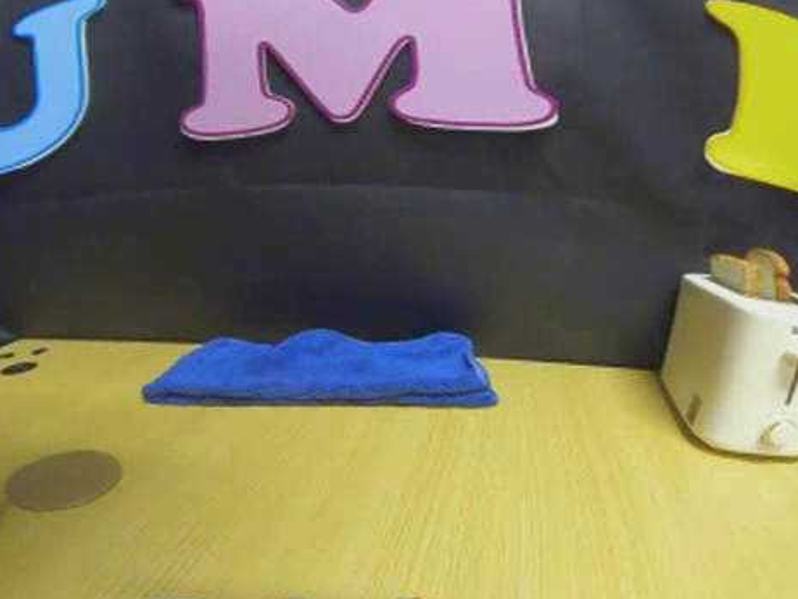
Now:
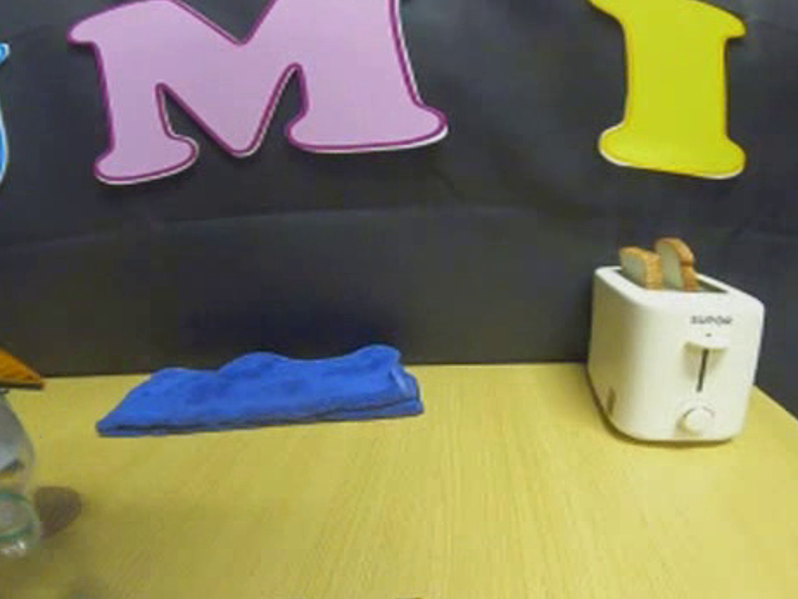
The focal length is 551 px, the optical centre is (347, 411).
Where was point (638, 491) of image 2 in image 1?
[717, 500]
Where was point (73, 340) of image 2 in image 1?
[128, 301]
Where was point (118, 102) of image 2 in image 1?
[215, 58]
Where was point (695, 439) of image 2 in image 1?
[773, 453]
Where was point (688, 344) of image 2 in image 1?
[786, 354]
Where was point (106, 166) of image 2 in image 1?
[193, 120]
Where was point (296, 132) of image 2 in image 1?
[401, 103]
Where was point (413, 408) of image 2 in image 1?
[487, 398]
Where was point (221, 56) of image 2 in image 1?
[332, 21]
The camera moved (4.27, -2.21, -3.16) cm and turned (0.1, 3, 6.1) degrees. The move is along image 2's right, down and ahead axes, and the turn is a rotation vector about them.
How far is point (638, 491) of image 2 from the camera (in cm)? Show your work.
Match in image 1: (717, 500)
Lens distortion: too large to triangulate
Depth by eye: about 40.2 cm
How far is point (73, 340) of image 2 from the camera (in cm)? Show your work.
Match in image 1: (128, 301)
Lens distortion: too large to triangulate
Depth by eye: about 71.4 cm
